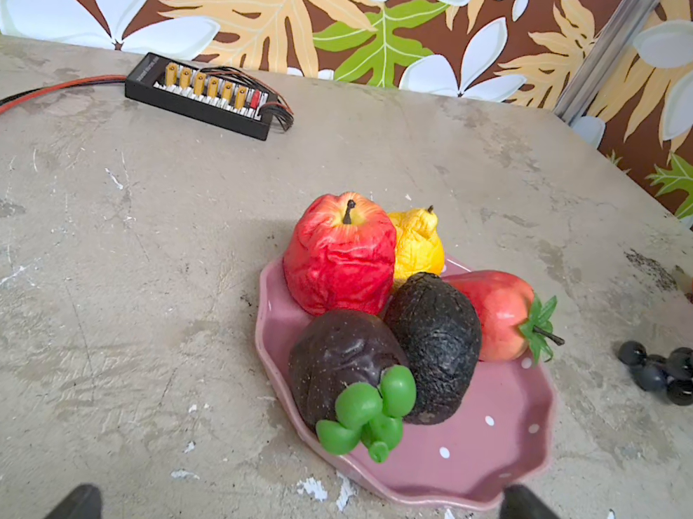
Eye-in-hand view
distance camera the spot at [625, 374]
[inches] 15.5 in.
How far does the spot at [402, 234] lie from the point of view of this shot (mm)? 324 mm.
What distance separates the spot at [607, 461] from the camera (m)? 0.326 m.
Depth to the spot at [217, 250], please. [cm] 33.0 cm.
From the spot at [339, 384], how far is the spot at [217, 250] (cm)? 15.5 cm.
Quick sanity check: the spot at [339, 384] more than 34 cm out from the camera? No.
